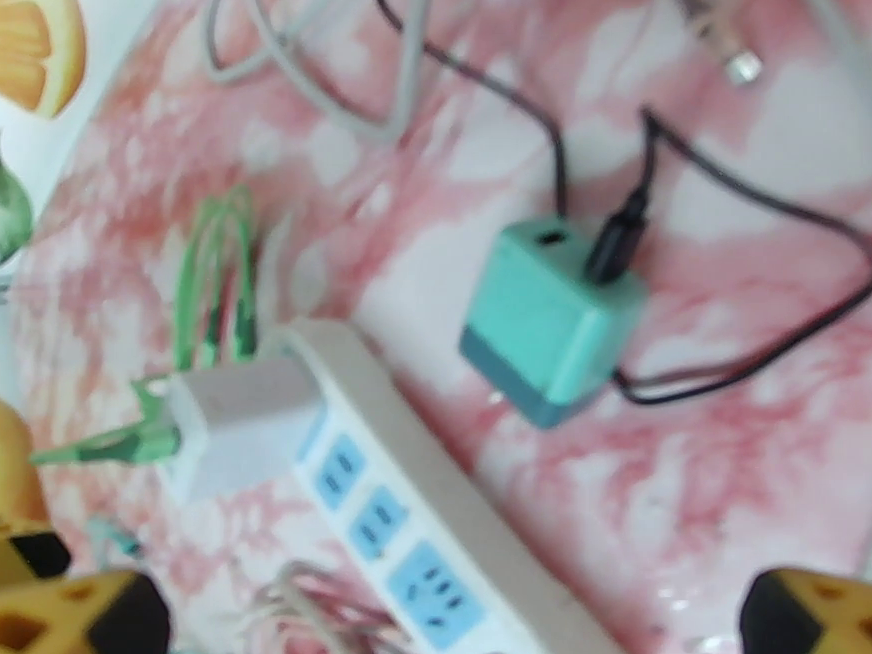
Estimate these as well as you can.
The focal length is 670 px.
Which side of the jaws is the green lead @ column 106, row 445 on in the picture, left or right? -> left
Is the straight-line separation between the white block @ column 240, row 417 and the gripper's fingertips at most 8.9 cm? Reply YES or NO. -> NO
